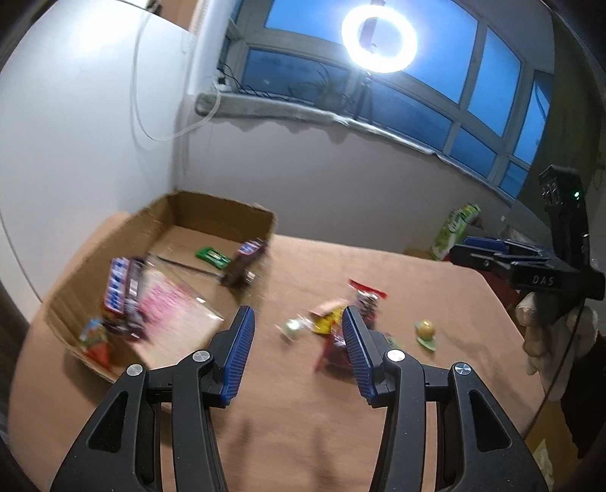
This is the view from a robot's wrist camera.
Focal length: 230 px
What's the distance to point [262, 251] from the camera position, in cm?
23.7 cm.
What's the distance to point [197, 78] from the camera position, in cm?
55.1 cm.
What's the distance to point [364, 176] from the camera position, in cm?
75.0 cm.
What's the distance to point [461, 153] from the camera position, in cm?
142.6 cm.
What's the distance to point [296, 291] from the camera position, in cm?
29.4 cm.
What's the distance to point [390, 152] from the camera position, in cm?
70.1 cm.
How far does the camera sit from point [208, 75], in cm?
63.6 cm.
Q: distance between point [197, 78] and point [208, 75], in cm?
12.3 cm.
